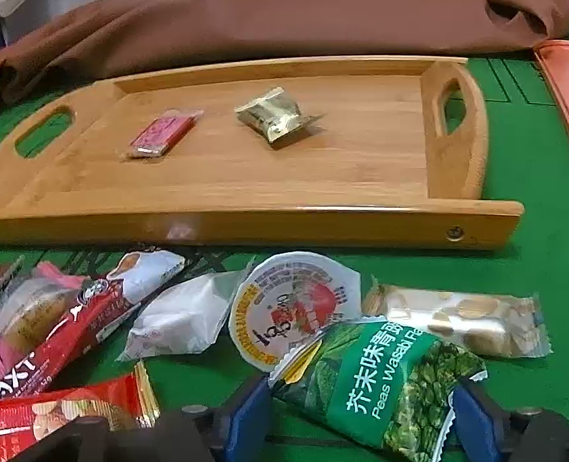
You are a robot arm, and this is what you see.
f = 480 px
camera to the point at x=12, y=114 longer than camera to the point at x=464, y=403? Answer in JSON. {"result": true}
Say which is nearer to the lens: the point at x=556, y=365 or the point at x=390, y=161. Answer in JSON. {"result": "point at x=556, y=365"}
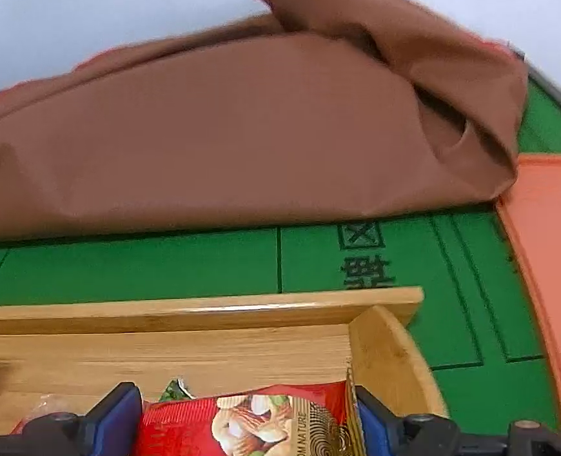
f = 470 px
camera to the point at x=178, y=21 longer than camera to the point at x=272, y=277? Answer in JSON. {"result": true}
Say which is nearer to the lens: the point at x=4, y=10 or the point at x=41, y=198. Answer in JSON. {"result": "point at x=41, y=198"}
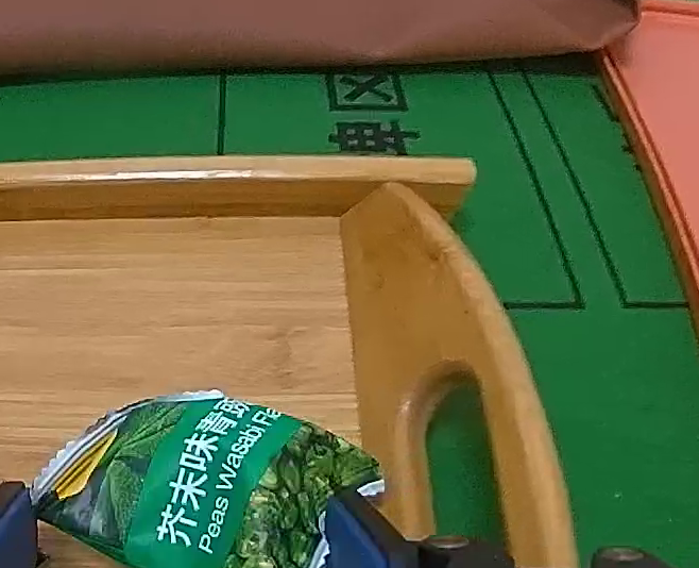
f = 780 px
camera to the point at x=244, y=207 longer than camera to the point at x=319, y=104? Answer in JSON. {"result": false}
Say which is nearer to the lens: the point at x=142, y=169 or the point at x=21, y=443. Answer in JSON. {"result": "point at x=21, y=443"}
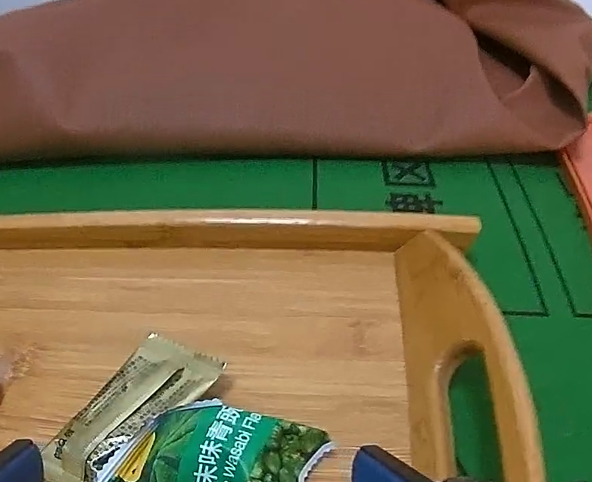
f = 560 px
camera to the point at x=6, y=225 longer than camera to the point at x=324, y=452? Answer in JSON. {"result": true}
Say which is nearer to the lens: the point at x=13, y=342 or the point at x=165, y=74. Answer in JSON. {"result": "point at x=13, y=342"}
